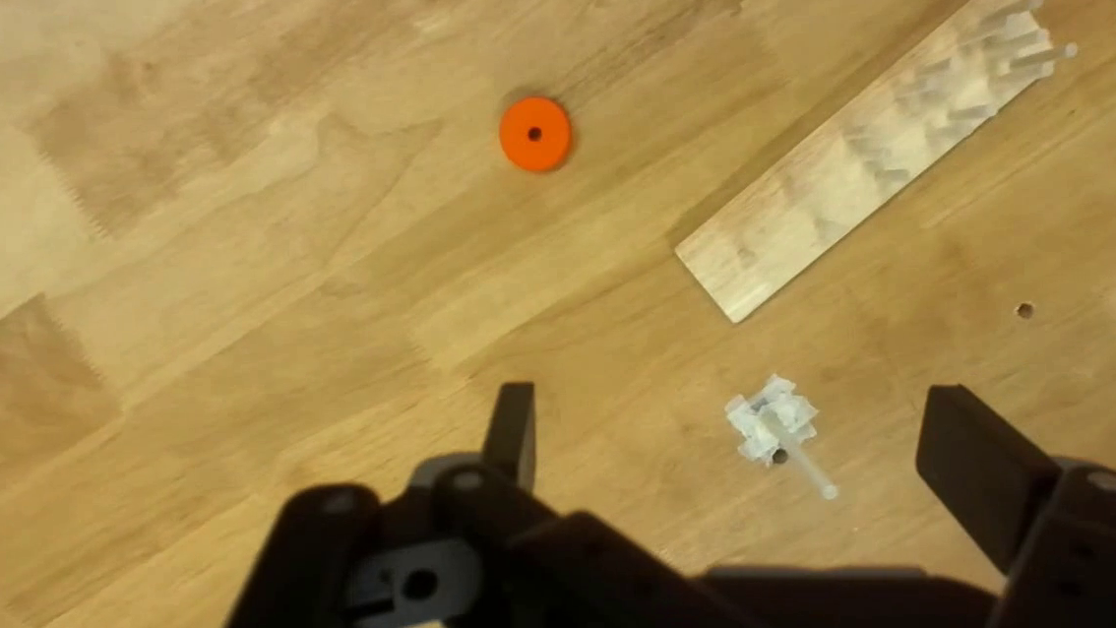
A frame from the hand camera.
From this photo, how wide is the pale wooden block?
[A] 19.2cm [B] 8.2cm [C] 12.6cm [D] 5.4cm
D
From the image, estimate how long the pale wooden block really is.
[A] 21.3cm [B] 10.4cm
A
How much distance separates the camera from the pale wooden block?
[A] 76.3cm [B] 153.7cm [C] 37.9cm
C
